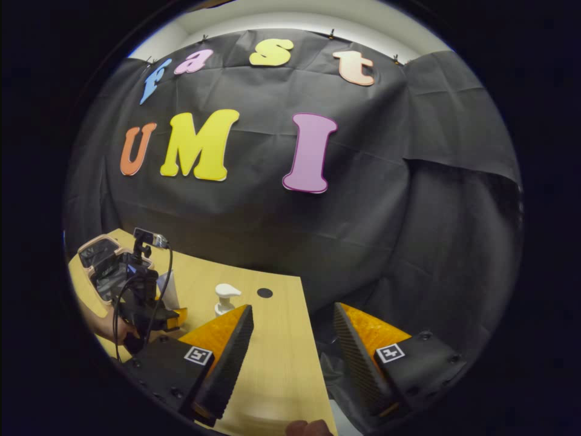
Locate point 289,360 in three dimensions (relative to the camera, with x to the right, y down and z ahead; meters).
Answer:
(-0.005, 0.396, 0.348)

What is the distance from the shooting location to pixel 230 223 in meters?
0.708

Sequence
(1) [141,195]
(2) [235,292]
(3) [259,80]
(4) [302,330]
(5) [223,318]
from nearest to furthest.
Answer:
1. (5) [223,318]
2. (2) [235,292]
3. (4) [302,330]
4. (3) [259,80]
5. (1) [141,195]

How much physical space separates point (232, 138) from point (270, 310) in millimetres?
678

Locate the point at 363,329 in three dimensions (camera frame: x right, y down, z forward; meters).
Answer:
(0.044, 0.076, 0.090)

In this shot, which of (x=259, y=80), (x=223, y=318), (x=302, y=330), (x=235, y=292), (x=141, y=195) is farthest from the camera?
(x=141, y=195)

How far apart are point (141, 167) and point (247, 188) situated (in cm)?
58.4

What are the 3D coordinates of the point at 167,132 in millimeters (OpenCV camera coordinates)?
(-548, -431, 639)

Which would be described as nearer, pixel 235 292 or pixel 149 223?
pixel 235 292

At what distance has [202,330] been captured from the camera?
0.293 feet

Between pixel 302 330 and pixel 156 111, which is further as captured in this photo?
pixel 156 111

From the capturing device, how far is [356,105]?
605 mm

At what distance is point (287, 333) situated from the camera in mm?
443

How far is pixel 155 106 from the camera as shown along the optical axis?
623 mm

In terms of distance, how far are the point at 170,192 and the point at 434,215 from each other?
106.6 cm

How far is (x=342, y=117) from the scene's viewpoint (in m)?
0.615

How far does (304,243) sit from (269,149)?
0.418 m

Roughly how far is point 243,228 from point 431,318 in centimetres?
86.7

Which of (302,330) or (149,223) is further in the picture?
(149,223)

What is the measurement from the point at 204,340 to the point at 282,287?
63.6cm

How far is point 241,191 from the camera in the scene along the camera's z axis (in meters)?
0.664

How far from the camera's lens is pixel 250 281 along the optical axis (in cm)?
67.7

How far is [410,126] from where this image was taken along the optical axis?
66.9 centimetres
